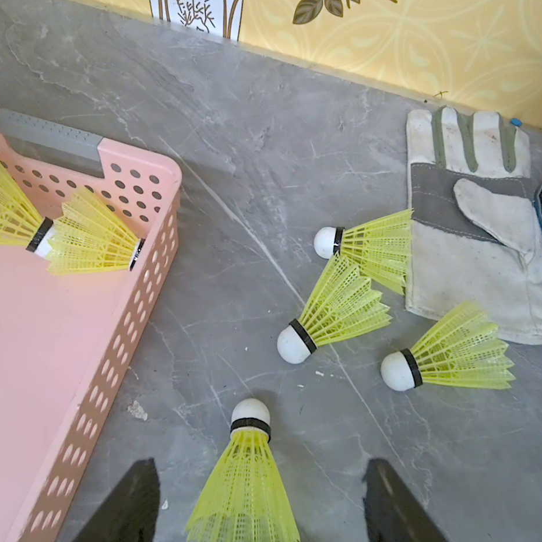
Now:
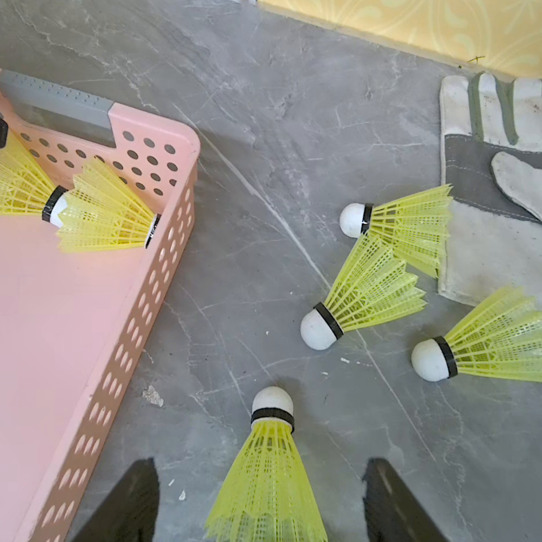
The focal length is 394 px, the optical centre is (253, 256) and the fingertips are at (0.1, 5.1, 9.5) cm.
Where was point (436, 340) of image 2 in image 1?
[402, 352]
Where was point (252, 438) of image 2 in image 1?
[231, 447]
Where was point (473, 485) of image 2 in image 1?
[439, 488]
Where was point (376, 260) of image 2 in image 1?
[345, 278]
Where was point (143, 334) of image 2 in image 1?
[128, 351]
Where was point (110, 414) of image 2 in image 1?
[96, 427]
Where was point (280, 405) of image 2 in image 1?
[257, 415]
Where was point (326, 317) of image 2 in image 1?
[300, 332]
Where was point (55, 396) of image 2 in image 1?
[43, 412]
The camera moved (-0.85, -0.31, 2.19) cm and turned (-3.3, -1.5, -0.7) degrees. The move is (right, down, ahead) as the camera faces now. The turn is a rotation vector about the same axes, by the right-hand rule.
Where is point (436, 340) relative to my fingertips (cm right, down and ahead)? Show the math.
Same point in image 1: (402, 352)
Lens distortion: small
With the camera's turn undone = (402, 352) rotated by (3.3, 1.5, 0.7) degrees = (411, 331)
Disparity in x = 411 - 436 = -25 px
Pixels from centre = 411 - 253 = 158 px
Depth = (focal length × move right - pixels from centre × move ahead) / disparity = (394 × (-0.85) - 158 × 2.19) / (-25) = (-334.9 - 346.02) / (-25) = -680.92 / (-25) = 27.2 cm
Right of the camera ≈ 12.6 cm
Down from the camera ≈ 5.4 cm
Offset = (right, down, depth) - fingertips = (12.6, 5.4, 27.2) - (0.1, 5.1, 9.5) = (12.5, 0.3, 17.7) cm
Between the fingers? no
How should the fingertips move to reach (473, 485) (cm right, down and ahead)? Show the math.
Same point in image 1: (439, 488)
Lens distortion: small
With the camera's turn undone = (439, 488) rotated by (3.3, 1.5, 0.7) degrees = (443, 463)
Disparity in x = 443 - 473 = -30 px
Pixels from centre = 443 - 253 = 190 px
Depth = (focal length × move right - pixels from centre × move ahead) / disparity = (394 × (-0.85) - 190 × 2.19) / (-30) = (-334.9 - 416.1) / (-30) = -751 / (-30) = 25.0 cm
Right of the camera ≈ 13.9 cm
Down from the camera ≈ 13.5 cm
Offset = (right, down, depth) - fingertips = (13.9, 13.5, 25.0) - (0.1, 5.1, 9.5) = (13.8, 8.4, 15.5) cm
Between the fingers? no
